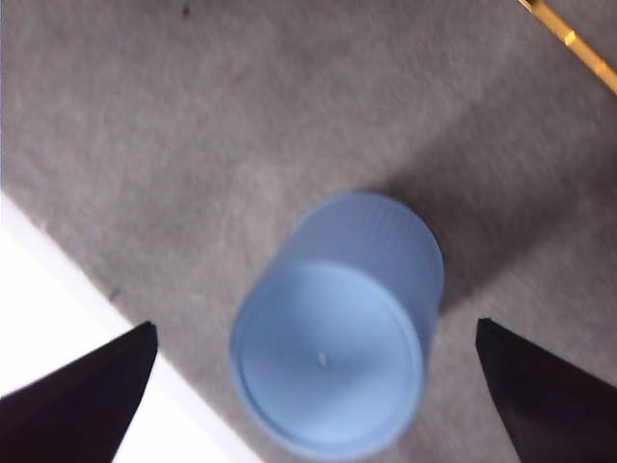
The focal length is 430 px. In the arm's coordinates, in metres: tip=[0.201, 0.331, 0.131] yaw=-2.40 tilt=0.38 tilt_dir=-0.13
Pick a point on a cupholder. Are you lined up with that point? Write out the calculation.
Cupholder: pixel (333, 347)
Where the gripper would land: (319, 334)
Error right in the picture ≈ 0.005 m
Error up in the picture ≈ 0.000 m
Picture right, in the arm's axes = (cos(yaw), sin(yaw)) = (cos(-2.40), sin(-2.40)) = (-0.737, -0.675)
Picture up, in the arm's axes = (-sin(yaw), cos(yaw)) = (0.675, -0.737)
Move = error right × picture right + error up × picture up = 0.005 × (-0.737, -0.675) + 0.000 × (0.675, -0.737) = (-0.004, -0.003) m
New position = tip + move = (0.201, 0.331) + (-0.004, -0.003) = (0.197, 0.328) m
Length of the move = √((-0.004)² + (-0.003)²) = 0.005 m
Lined up (within 0.02 m)? 0.005 < 0.02, so yes
